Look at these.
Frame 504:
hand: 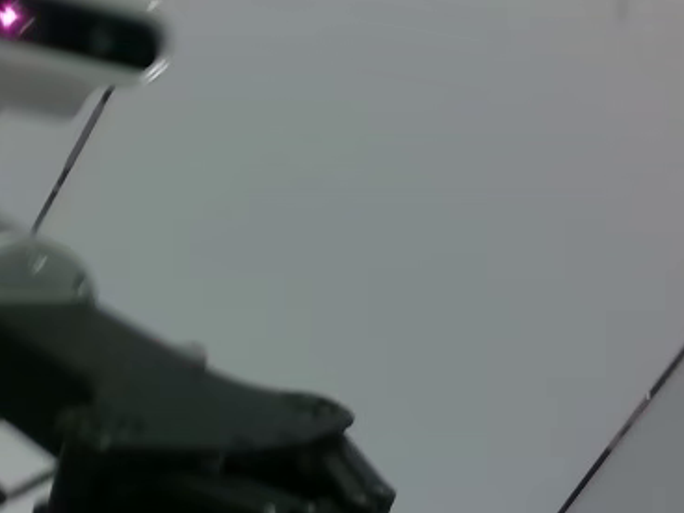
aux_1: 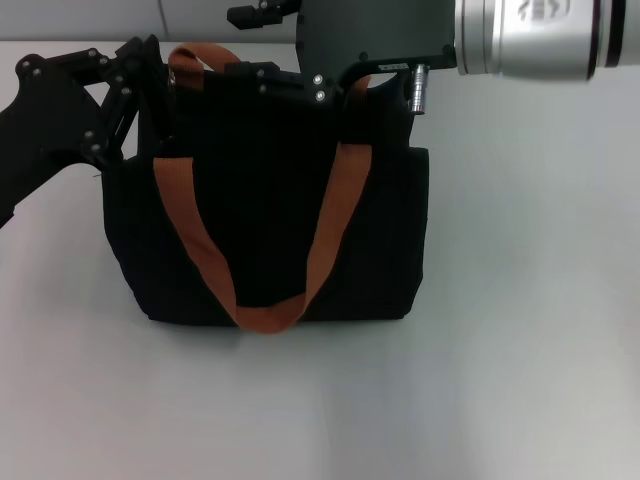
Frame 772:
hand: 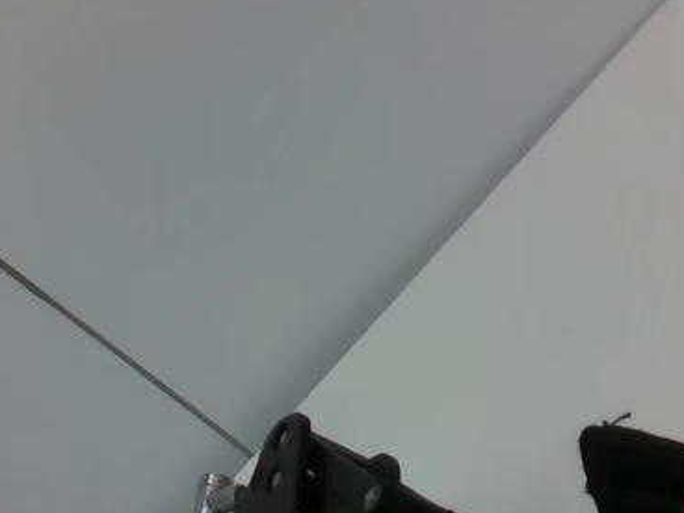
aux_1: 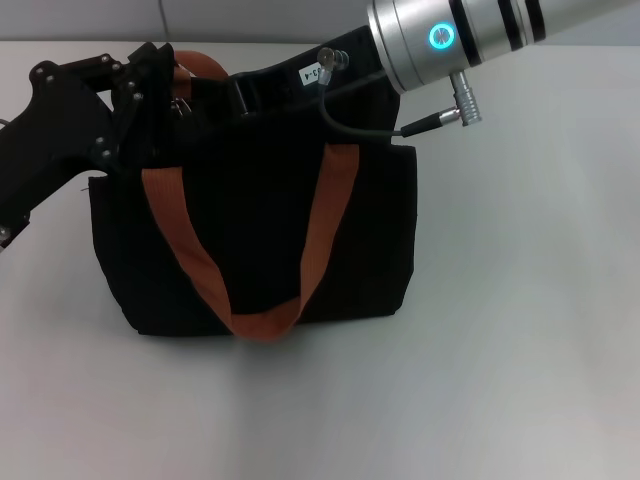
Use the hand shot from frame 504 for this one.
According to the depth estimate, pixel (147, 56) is thirty-two centimetres from the camera.
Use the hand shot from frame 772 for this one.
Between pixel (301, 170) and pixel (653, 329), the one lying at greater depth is pixel (301, 170).
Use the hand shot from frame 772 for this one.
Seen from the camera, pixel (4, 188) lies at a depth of sixty centimetres.
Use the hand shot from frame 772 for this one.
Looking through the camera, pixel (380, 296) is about seventy-one centimetres away.
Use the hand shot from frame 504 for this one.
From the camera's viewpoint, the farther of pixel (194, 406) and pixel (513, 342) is pixel (513, 342).
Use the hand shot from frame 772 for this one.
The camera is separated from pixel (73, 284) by sixty-three centimetres.
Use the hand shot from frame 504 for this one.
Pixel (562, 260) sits seventy-one centimetres from the camera.
